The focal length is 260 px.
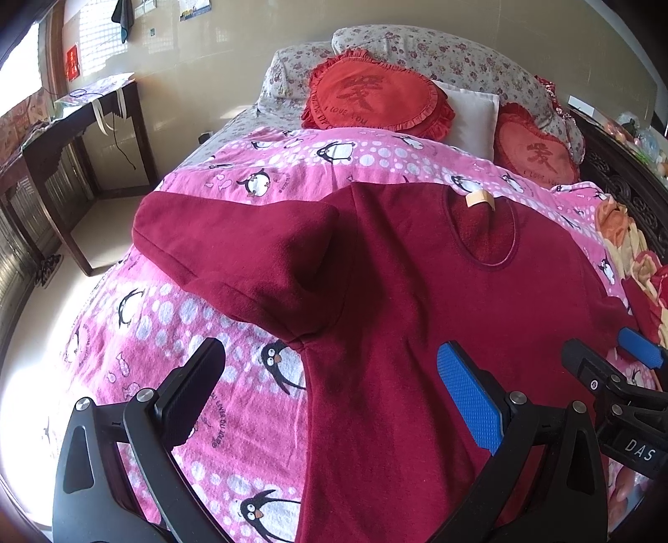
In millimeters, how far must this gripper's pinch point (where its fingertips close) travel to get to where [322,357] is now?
74

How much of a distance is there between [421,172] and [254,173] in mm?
218

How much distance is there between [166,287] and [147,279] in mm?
43

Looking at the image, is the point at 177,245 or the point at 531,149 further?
the point at 531,149

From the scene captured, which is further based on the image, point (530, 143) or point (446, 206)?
point (530, 143)

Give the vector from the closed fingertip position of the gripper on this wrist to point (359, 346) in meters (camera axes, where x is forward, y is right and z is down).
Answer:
(0.077, 0.024, 0.026)

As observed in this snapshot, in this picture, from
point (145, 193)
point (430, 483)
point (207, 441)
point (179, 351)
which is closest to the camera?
point (430, 483)

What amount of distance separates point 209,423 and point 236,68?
53.19 inches

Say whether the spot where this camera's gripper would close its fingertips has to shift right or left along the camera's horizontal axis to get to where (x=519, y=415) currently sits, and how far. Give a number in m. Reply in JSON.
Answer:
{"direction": "right", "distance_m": 0.057}

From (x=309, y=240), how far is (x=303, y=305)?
0.181 ft

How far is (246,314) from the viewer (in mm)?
167

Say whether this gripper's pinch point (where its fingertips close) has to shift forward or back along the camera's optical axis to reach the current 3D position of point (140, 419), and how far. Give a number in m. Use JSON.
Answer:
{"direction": "back", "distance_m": 0.080}

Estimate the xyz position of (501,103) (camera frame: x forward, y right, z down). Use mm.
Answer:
(606, 602, -599)

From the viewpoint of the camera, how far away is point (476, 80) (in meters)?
0.587

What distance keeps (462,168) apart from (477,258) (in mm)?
180

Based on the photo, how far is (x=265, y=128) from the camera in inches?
22.25

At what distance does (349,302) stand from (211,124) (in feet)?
4.528

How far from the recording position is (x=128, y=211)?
125.5 cm

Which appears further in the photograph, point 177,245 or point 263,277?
point 177,245

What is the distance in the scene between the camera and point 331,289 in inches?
8.95

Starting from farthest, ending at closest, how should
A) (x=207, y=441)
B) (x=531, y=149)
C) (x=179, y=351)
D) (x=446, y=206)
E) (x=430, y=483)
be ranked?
(x=531, y=149) → (x=446, y=206) → (x=179, y=351) → (x=207, y=441) → (x=430, y=483)

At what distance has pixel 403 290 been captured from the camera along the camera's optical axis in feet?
0.754

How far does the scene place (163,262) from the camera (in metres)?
0.237

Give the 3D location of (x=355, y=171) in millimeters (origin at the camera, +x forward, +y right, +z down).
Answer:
(301, 31, -126)

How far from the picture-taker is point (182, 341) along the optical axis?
19.9cm

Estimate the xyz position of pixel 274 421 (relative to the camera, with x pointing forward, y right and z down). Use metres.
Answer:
(0.174, -0.043, 0.115)

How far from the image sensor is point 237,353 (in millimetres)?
203
